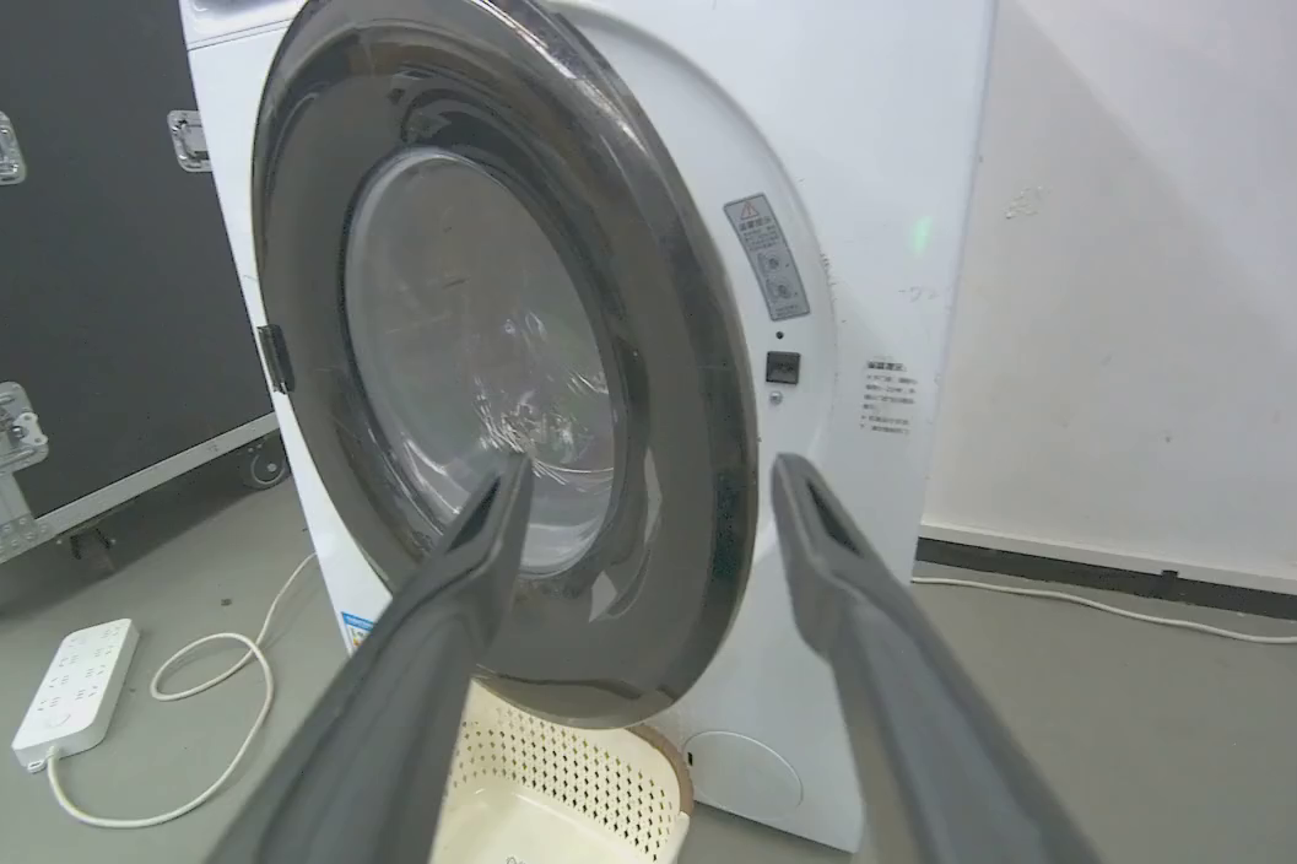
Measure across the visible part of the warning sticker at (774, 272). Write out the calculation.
Real size ≈ 8.2 cm
Edges: (743, 198), (794, 317)
Size in pixels = sqrt((794 - 743)^2 + (317 - 198)^2) = 129 px
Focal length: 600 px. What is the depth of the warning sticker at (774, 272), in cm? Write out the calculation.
Distance from the camera = focal length * real size / size in pixels = 600 * 8.2 / 129 = 38.1 cm
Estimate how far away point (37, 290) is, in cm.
87.3
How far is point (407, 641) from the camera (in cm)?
7.3
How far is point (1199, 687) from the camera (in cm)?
71.0
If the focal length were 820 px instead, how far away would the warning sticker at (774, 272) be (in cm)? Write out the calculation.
Distance from the camera = focal length * real size / size in pixels = 820 * 8.2 / 129 = 52.1 cm
